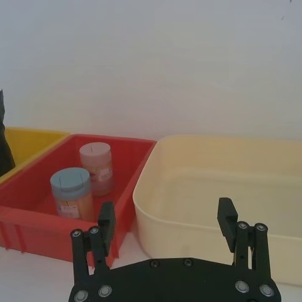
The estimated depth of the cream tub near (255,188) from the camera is 39.6 cm.
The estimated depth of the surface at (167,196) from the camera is 39.9 cm.
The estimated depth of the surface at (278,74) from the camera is 38.9 cm.
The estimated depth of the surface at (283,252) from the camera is 23.1 cm.
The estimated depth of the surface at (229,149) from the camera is 42.1 cm.
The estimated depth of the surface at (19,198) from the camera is 34.9 cm.
